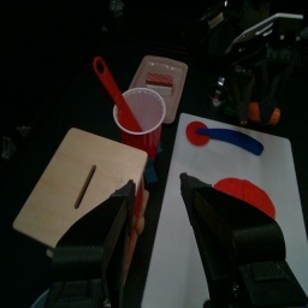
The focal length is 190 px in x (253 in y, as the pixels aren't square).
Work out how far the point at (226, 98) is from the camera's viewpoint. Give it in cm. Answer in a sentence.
The depth of the point at (226, 98) is 56.4 centimeters.
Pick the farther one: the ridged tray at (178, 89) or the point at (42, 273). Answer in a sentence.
Of the ridged tray at (178, 89) and the point at (42, 273), the one with the larger depth is the ridged tray at (178, 89).
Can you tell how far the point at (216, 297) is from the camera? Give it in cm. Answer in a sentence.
The point at (216, 297) sits 9.8 centimeters from the camera.
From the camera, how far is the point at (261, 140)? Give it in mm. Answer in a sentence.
In this image, the depth of the point at (261, 140) is roughly 508 millimeters.
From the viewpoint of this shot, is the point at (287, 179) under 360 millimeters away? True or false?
false
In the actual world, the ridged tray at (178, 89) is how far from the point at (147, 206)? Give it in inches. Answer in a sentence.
The actual distance between the ridged tray at (178, 89) and the point at (147, 206) is close to 13.2 inches.
